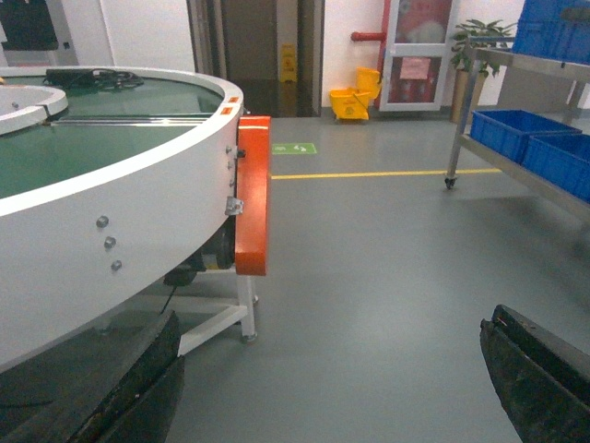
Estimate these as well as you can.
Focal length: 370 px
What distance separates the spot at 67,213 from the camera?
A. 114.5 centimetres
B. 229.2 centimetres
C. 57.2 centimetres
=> C. 57.2 centimetres
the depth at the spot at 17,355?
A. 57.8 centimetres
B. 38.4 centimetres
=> A. 57.8 centimetres
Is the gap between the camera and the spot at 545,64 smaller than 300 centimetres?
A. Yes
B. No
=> A. Yes
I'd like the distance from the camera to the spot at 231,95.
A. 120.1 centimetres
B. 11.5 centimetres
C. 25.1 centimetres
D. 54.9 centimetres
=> A. 120.1 centimetres
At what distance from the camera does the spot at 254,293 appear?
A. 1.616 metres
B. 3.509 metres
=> A. 1.616 metres
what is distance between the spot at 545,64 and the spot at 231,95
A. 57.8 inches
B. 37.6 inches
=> A. 57.8 inches
